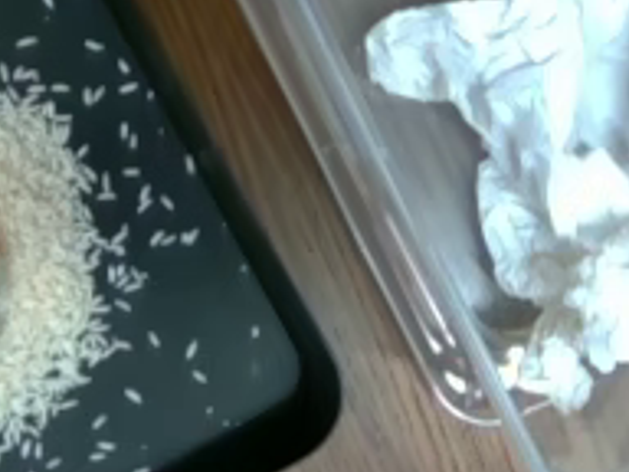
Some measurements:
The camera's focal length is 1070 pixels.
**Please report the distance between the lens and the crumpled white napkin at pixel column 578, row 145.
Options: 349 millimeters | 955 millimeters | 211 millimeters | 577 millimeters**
349 millimeters

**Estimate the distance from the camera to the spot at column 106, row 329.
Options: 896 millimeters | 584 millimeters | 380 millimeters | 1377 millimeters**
380 millimeters

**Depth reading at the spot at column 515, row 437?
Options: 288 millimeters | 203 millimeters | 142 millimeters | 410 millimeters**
288 millimeters

